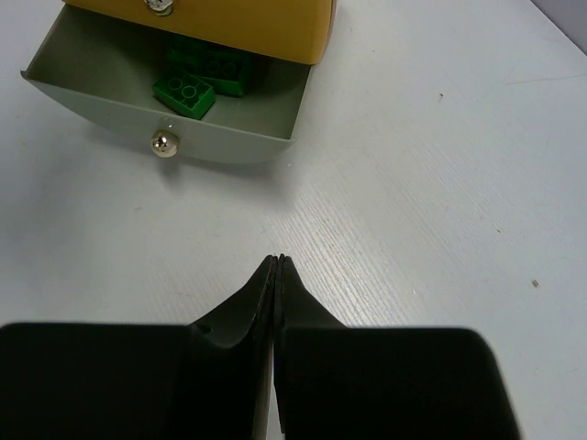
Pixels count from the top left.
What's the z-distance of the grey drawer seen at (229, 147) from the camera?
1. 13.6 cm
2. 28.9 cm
2

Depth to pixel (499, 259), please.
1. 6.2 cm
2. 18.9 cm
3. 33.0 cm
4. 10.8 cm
3

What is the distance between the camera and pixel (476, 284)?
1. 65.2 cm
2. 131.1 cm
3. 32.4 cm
3

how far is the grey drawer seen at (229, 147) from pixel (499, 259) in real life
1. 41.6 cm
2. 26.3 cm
2

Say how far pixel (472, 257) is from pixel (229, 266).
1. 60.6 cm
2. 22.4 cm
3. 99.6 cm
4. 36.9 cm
2

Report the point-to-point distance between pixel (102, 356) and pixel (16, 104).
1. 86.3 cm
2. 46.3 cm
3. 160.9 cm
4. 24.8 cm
2

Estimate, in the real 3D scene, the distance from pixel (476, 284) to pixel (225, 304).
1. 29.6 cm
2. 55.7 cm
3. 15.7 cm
1

